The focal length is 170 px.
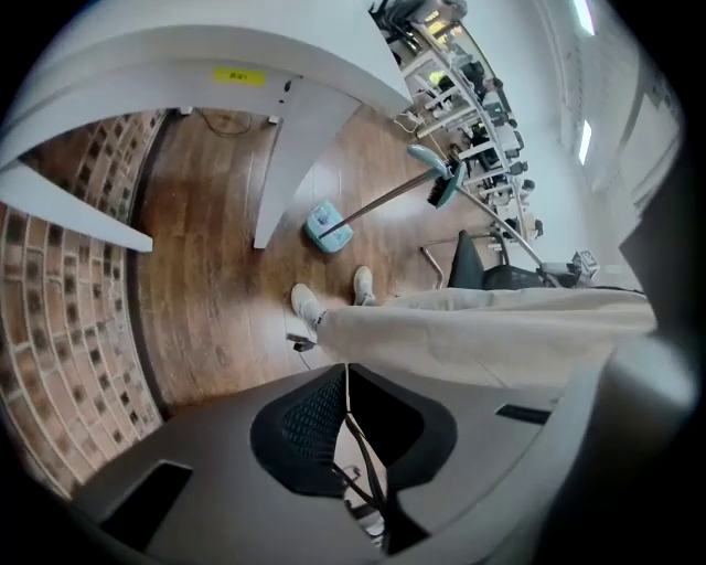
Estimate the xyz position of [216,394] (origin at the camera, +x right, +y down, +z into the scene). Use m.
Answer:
(-0.629, 0.541, 0.559)

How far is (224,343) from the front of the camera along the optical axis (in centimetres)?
60.1

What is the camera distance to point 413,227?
1.25 metres

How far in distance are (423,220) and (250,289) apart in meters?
1.37

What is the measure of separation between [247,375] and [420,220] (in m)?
1.59

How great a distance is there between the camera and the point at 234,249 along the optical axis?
2.056 ft

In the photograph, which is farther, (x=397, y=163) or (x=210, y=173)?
(x=397, y=163)

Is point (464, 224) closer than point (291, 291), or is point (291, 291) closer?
point (291, 291)

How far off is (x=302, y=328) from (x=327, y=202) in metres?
0.67

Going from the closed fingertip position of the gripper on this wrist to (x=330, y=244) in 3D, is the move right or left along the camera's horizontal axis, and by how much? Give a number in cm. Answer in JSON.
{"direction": "left", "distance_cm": 11.1}

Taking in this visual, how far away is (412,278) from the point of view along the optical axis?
1.24 m

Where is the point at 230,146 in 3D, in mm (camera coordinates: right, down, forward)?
(-576, -637, 558)

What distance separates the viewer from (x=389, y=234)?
3.648ft

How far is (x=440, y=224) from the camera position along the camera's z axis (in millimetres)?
1488

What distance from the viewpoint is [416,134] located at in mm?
1341

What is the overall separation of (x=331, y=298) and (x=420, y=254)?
85.2cm

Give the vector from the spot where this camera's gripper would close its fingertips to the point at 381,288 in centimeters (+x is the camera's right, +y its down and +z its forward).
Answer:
(18.9, 0.6, 96.3)

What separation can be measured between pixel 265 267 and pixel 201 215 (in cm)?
36.6

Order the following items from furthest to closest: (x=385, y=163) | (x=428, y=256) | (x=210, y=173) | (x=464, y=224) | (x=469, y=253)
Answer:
(x=464, y=224) > (x=428, y=256) > (x=385, y=163) > (x=469, y=253) > (x=210, y=173)

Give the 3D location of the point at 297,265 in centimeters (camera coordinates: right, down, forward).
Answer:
(-26.0, -6.9, 78.4)

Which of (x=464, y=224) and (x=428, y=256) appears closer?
(x=428, y=256)

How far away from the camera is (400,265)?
117.0 cm

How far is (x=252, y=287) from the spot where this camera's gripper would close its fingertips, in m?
0.72

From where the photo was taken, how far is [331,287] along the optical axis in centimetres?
88.5

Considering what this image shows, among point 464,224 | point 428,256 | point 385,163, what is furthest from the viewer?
point 464,224

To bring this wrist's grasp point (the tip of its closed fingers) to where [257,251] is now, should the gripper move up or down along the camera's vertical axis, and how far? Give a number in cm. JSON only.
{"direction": "up", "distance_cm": 18.1}

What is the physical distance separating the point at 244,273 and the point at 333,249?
435mm
